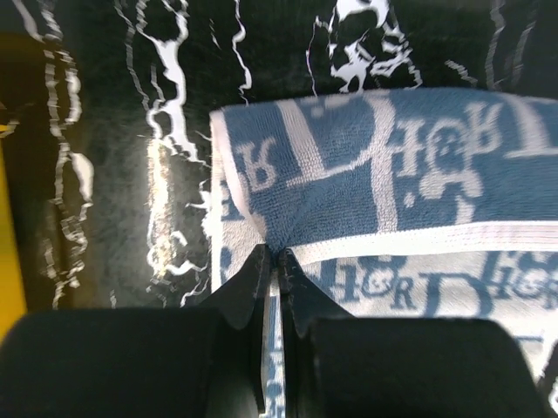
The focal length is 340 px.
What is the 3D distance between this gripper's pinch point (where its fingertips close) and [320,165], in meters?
0.047

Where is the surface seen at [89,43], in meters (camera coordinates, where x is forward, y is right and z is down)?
(0.169, -0.096, -0.085)

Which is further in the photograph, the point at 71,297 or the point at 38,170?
the point at 71,297

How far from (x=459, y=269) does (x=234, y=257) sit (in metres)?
0.150

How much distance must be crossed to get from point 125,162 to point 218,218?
0.060 m

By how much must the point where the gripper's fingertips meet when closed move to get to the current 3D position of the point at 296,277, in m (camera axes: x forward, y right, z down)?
(-0.043, 0.007, 0.001)

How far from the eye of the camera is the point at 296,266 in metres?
0.120

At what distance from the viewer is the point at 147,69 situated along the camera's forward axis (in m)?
0.176

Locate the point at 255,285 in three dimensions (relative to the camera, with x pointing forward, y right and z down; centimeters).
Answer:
(9.7, -0.7, 2.1)

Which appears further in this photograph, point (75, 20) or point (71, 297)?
point (71, 297)

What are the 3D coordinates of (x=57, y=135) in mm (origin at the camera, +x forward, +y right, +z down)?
(182, -121, -42)

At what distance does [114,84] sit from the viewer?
0.579 ft

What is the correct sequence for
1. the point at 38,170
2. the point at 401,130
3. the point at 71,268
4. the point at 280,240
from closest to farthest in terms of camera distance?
the point at 280,240 < the point at 401,130 < the point at 38,170 < the point at 71,268

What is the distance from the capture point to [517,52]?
18.9 centimetres

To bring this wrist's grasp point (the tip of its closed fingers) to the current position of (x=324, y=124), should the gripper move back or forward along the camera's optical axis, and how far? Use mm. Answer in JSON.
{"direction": "forward", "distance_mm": 21}

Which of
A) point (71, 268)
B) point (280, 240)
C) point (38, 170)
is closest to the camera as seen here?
point (280, 240)

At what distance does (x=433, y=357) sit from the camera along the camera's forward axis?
32 millimetres

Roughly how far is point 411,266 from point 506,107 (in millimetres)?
107

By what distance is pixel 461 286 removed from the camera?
229mm

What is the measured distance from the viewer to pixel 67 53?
0.558 feet

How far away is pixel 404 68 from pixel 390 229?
0.312ft

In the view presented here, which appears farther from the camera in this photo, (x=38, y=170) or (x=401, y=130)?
(x=38, y=170)

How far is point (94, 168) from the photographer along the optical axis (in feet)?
0.621

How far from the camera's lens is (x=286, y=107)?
6.89 inches

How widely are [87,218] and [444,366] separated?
0.210 meters

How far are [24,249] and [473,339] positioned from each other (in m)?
0.240

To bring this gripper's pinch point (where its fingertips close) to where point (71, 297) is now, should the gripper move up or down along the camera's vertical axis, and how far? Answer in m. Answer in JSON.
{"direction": "down", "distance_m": 0.035}
